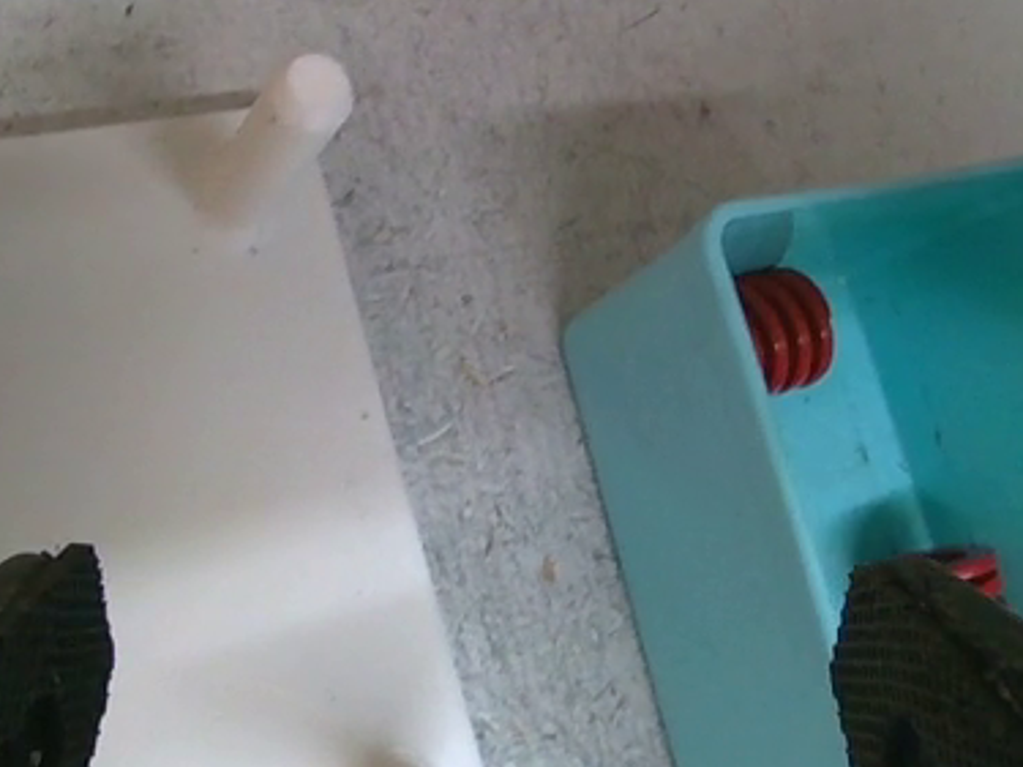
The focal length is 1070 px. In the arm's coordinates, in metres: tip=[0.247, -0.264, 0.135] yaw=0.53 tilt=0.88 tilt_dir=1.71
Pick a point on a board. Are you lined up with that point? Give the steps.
Board: at (53, 397)
Going straight down, the gripper lands at: (226, 624)
Error right in the picture ≈ -0.035 m
Error up in the picture ≈ 0.039 m
Picture right, in the arm's axes = (cos(yaw), sin(yaw)) = (cos(0.53), sin(0.53)) = (0.863, 0.506)
Picture up, in the arm's axes = (-sin(yaw), cos(yaw)) = (-0.506, 0.863)
Move = error right × picture right + error up × picture up = -0.035 × (0.863, 0.506) + 0.039 × (-0.506, 0.863) = (-0.050, 0.016) m
Goal = tip + move = (0.247, -0.264) + (-0.050, 0.016) = (0.197, -0.248) m
Length of the move = √((-0.050)² + 0.016²) = 0.052 m
Lined up (within 0.02 m)? 0.052 ≥ 0.02, so no
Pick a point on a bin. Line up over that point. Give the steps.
Bin: at (680, 451)
Going straight down, the gripper lands at: (226, 624)
Error right in the picture ≈ 0.078 m
Error up in the picture ≈ 0.032 m
Picture right, in the arm's axes = (cos(yaw), sin(yaw)) = (cos(0.53), sin(0.53)) = (0.863, 0.506)
Picture up, in the arm's axes = (-sin(yaw), cos(yaw)) = (-0.506, 0.863)
Move = error right × picture right + error up × picture up = 0.078 × (0.863, 0.506) + 0.032 × (-0.506, 0.863) = (0.051, 0.067) m
Goal = tip + move = (0.247, -0.264) + (0.051, 0.067) = (0.298, -0.197) m
Length of the move = √(0.051² + 0.067²) = 0.084 m
Lined up before moving (within 0.02 m)? 0.084 ≥ 0.02, so no
